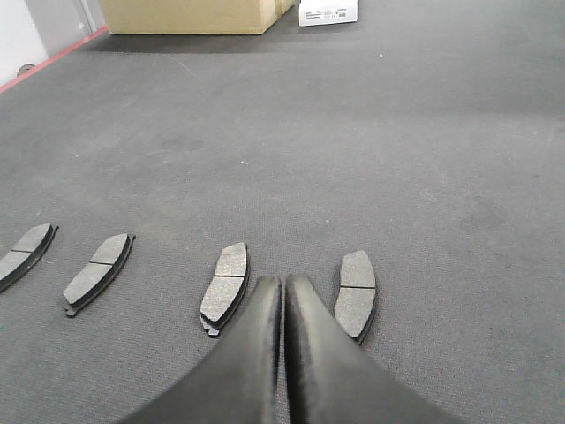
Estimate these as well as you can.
Quick one: point 394,49 or point 455,265, which is farther out from the camera? -> point 394,49
For this image, determine the depth of point 157,112. Give it in centimetres. -> 78.4cm
quick q: point 357,233 farther from cam than point 260,96? (yes/no) -> no
So how far away from us is point 121,131 in this picture? Give it in centimetres. -> 74.5cm
Give an estimate of the distance between point 394,49 and point 157,112. Give it in centimetres. -> 48.6cm
In the actual world, point 455,265 is how far from point 260,96? Give it in centimetres. -> 47.8cm
What distance separates point 484,187 from the camera? Give it in centimetres. -> 51.9cm
What's the spatial distance between point 121,131 and point 357,233? Give it in centimetres. -> 46.7cm
